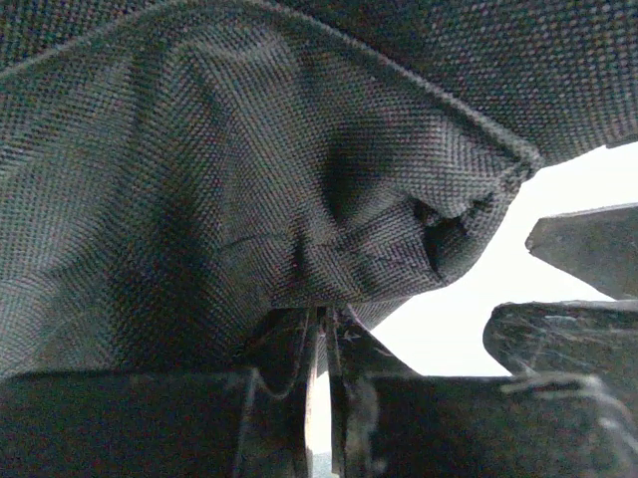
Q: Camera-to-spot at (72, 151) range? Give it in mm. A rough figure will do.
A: 95
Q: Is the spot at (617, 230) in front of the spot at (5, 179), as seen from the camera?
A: no
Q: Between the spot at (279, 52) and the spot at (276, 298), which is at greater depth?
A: spot at (276, 298)
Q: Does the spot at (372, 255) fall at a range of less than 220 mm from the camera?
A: yes
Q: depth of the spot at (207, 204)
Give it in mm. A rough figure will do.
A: 107
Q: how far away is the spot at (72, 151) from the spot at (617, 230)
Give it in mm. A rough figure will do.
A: 140
